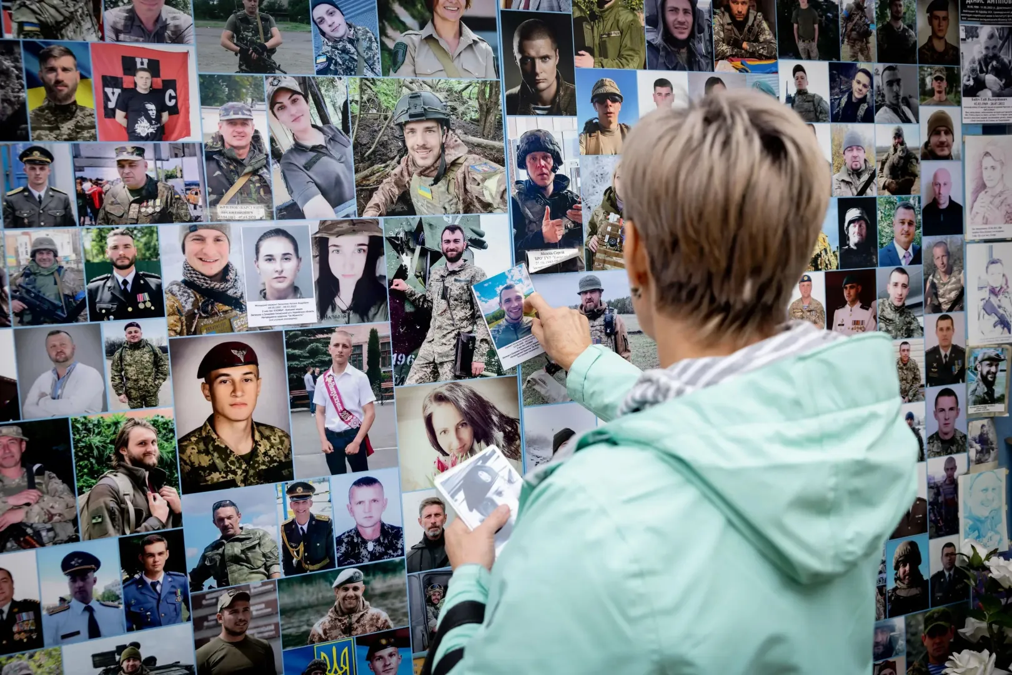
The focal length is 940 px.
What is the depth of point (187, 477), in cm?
123.9
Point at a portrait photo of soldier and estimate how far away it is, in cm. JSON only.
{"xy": [442, 297], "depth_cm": 134.4}
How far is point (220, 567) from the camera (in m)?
1.256
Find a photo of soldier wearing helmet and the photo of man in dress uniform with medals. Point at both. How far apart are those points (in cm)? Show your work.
Photo of soldier wearing helmet: pixel (432, 155), depth ~ 133.3 cm
Photo of man in dress uniform with medals: pixel (306, 534), depth ~ 129.4 cm
Offset across the image ~ 55.6 cm
Depth offset = 133.3 - 129.4 = 3.9 cm
Distance = sqrt(offset across the image**2 + depth offset**2) = sqrt(55.6**2 + 3.9**2) = 55.7 cm
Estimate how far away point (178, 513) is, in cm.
123.6
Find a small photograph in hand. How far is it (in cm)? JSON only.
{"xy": [483, 490], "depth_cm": 130.9}
